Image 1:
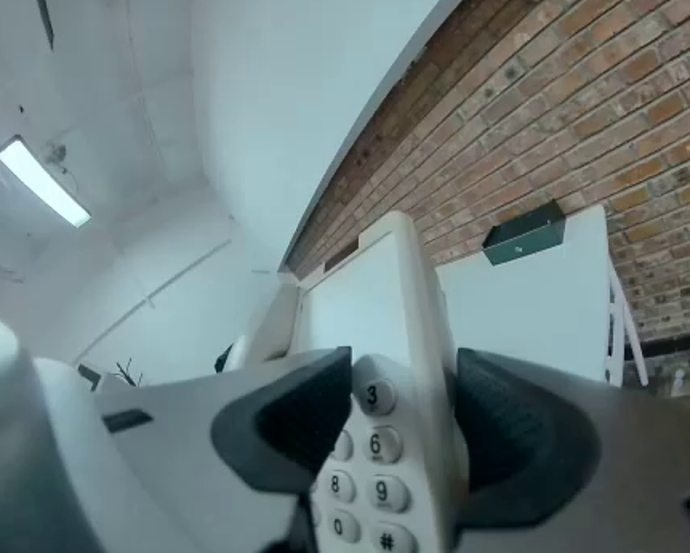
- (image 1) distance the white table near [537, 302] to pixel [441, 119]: 633mm
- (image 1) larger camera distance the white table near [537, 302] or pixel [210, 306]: pixel [210, 306]
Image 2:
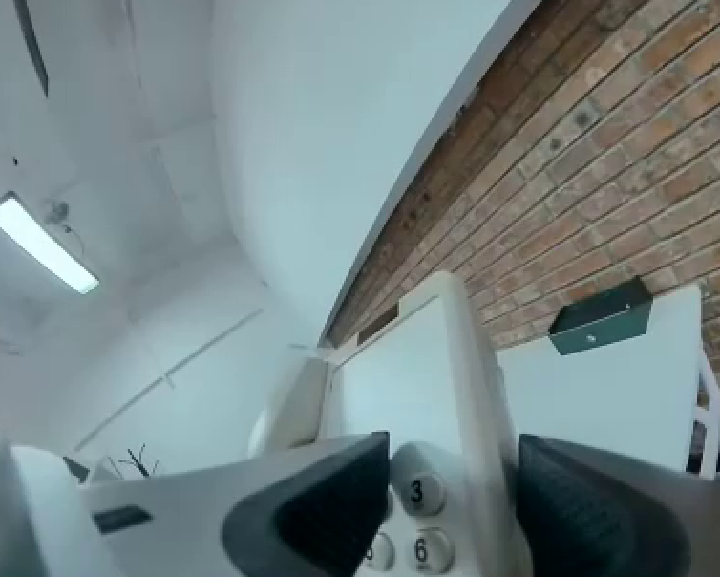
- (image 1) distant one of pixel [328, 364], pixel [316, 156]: pixel [316, 156]
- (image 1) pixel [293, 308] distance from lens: 171mm
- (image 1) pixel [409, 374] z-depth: 93mm
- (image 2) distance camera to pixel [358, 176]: 986mm
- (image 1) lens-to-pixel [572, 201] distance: 485mm
